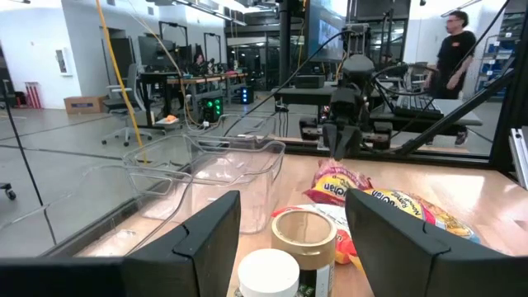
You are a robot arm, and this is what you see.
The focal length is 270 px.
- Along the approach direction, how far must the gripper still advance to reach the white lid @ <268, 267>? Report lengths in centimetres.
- 5.5cm
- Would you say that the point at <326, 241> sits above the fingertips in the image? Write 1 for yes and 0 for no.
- 0
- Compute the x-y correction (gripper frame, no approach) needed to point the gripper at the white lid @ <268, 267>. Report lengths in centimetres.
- 0.9cm left / 8.9cm down
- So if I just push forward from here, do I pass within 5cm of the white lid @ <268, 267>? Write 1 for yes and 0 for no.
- 0
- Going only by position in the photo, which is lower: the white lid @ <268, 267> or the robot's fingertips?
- the white lid @ <268, 267>
